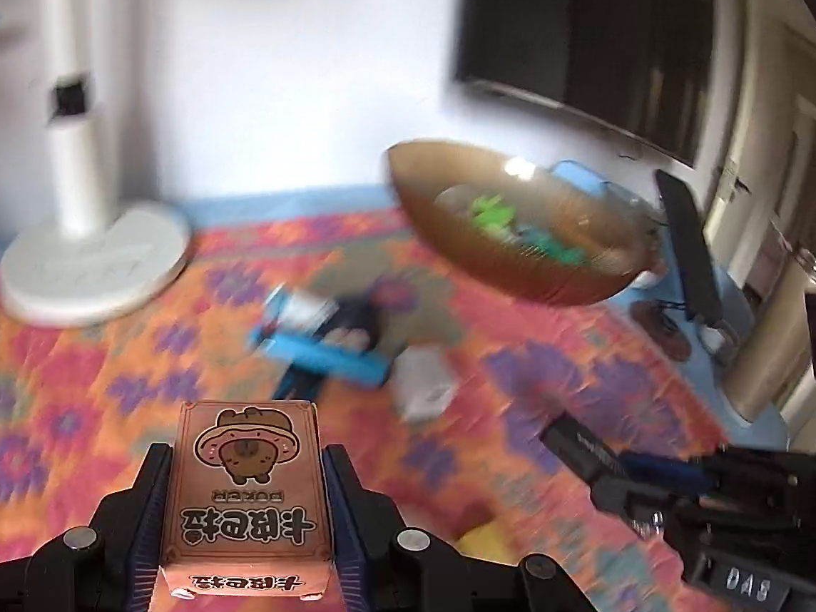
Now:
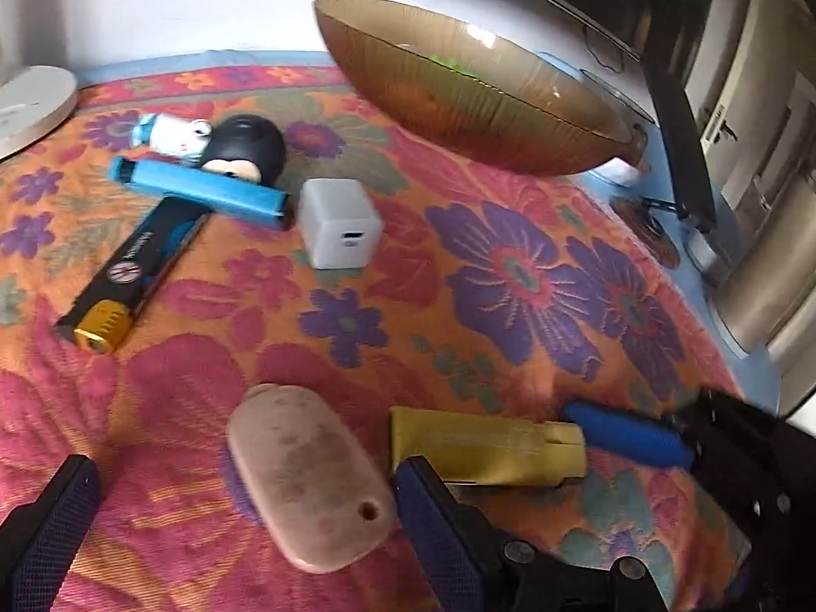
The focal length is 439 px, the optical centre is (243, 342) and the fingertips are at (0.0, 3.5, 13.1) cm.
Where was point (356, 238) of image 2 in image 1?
[438, 397]
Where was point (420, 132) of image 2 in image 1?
[473, 275]
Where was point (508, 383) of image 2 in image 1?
[544, 491]
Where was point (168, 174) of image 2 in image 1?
[299, 345]
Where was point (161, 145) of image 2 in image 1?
[292, 319]
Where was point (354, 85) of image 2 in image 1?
[415, 230]
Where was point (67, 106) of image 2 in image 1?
[184, 256]
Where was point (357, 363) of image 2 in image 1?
[440, 488]
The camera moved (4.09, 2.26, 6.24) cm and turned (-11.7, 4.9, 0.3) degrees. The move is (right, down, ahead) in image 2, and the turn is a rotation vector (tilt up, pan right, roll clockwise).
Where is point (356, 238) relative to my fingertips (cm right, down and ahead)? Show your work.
In image 1: (438, 397)
Lens distortion: too large to triangulate
Estimated depth ≈ 16.0 cm
Right of the camera ≈ 4.3 cm
Down from the camera ≈ -4.0 cm
Offset = (right, down, depth) − fingertips = (4.3, -4.0, 16.0) − (0.0, 3.5, 13.1) = (4.3, -7.5, 2.9) cm
Is that point where the fingertips would close? no
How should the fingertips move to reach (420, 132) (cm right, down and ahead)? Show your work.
In image 1: (473, 275)
Lens distortion: too large to triangulate
Estimated depth ≈ 24.6 cm
Right of the camera ≈ 11.5 cm
Down from the camera ≈ -13.7 cm
Offset = (right, down, depth) − fingertips = (11.5, -13.7, 24.6) − (0.0, 3.5, 13.1) = (11.5, -17.2, 11.5) cm
Is that point where the fingertips would close? no
